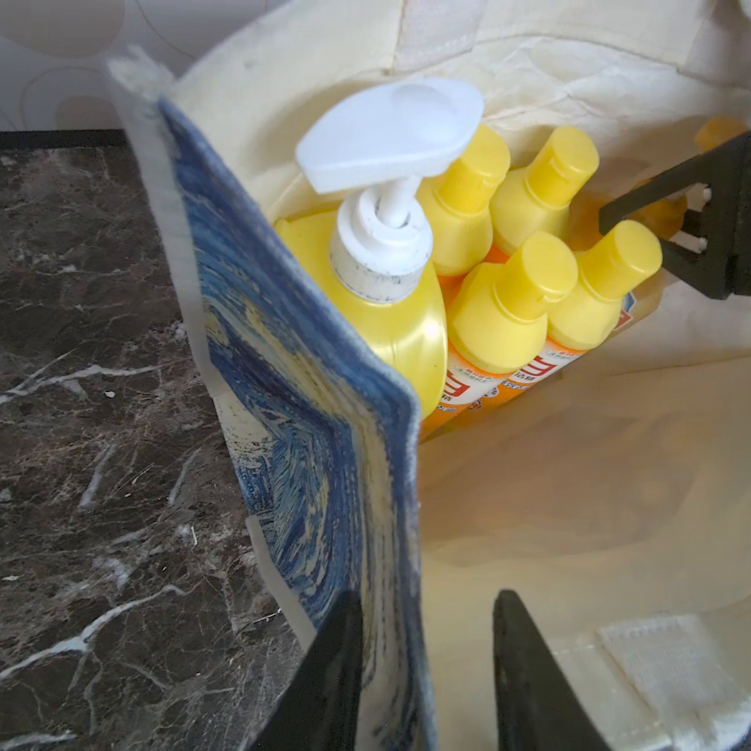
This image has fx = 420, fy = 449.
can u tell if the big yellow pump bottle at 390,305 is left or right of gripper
left
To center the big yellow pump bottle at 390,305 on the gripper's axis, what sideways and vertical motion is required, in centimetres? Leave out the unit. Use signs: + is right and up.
-1.4, 3.8
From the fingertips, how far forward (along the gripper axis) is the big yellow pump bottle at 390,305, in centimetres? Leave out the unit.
9.0
